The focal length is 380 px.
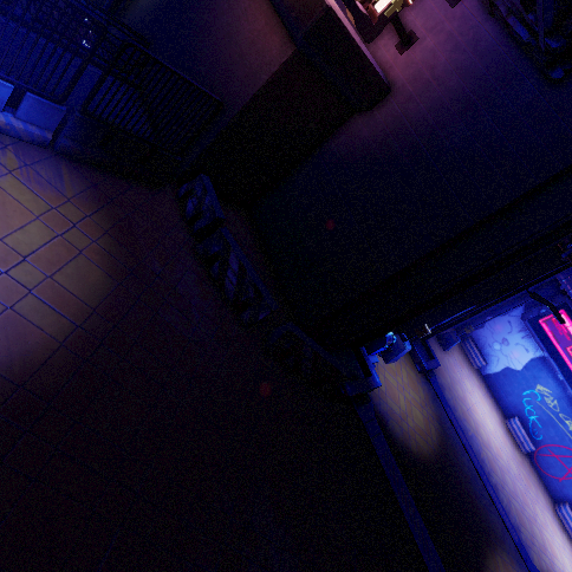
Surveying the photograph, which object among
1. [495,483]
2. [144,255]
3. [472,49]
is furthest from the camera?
[495,483]

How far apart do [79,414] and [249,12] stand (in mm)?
9736

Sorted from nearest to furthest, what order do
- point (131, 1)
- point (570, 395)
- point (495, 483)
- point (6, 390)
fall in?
point (6, 390)
point (131, 1)
point (495, 483)
point (570, 395)

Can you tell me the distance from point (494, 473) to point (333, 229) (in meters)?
15.5

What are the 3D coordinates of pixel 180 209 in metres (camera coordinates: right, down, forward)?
(-2.79, -2.02, 10.32)

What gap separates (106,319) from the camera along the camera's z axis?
693 centimetres

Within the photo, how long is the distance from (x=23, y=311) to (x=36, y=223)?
1.82 metres

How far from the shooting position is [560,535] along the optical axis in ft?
67.6

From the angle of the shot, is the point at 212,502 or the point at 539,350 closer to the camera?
the point at 212,502

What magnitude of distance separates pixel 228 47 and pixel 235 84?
1125mm

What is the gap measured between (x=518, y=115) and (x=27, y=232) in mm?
10281

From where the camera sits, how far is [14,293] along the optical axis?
6.02 meters

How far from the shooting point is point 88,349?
6.37m

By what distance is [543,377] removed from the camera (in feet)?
80.8

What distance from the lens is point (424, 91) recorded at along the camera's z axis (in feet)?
32.2

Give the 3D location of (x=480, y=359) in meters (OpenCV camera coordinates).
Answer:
(13.73, 5.23, 25.85)

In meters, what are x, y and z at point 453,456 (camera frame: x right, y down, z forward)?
(6.96, 7.09, 15.16)

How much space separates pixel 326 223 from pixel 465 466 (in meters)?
12.3

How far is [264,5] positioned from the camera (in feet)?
30.5

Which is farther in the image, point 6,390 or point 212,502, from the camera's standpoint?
point 212,502

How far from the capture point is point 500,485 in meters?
17.6

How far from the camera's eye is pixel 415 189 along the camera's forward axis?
31.9 feet

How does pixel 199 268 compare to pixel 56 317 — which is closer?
pixel 56 317
